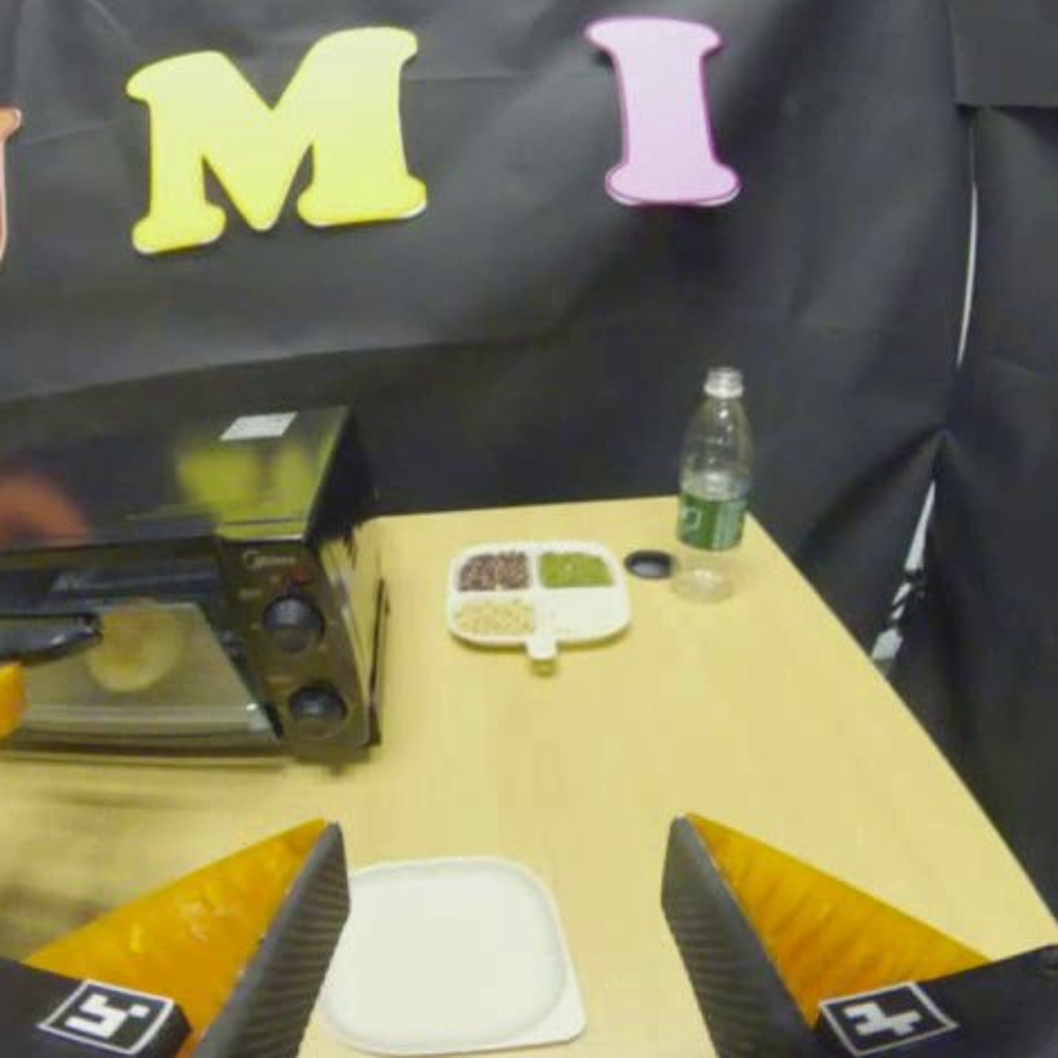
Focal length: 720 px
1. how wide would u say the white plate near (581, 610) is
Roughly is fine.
154 millimetres
